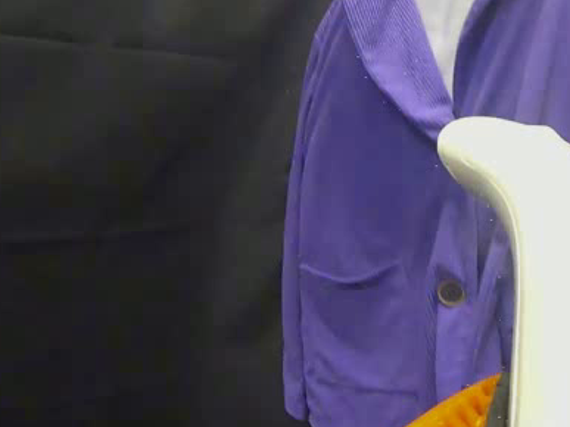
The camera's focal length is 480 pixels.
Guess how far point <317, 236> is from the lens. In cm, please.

about 47.5 centimetres

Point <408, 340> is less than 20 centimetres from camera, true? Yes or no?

no

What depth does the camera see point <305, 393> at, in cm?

about 50.1 centimetres

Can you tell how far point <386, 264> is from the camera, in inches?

about 16.5 inches

